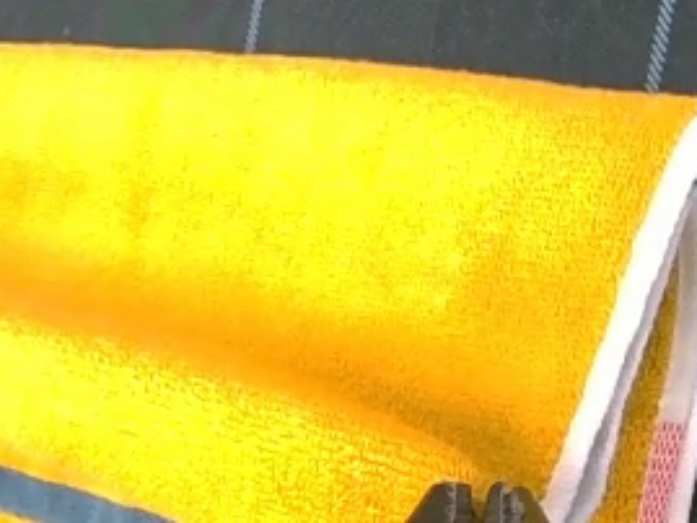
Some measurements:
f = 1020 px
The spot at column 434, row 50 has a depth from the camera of 24.1 centimeters.
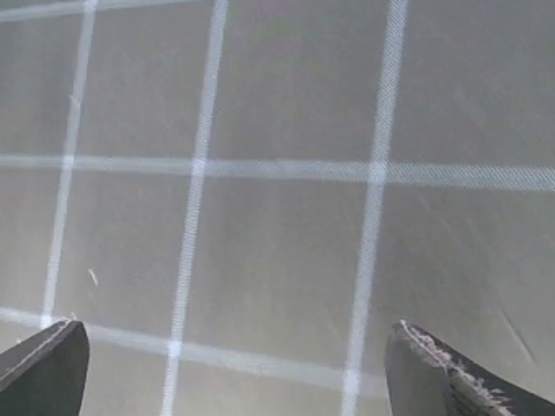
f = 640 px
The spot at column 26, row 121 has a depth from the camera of 44.7 centimeters.
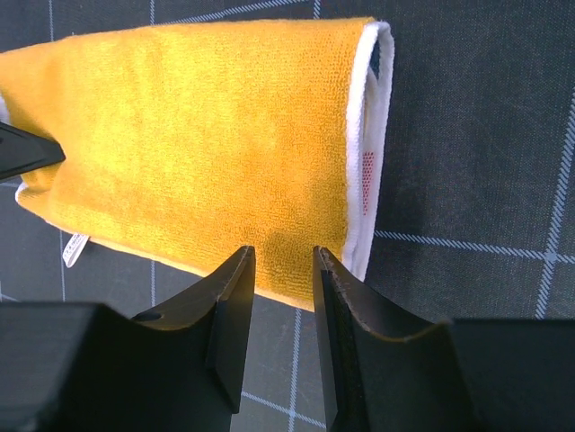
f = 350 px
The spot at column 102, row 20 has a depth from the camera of 23.3 centimeters.
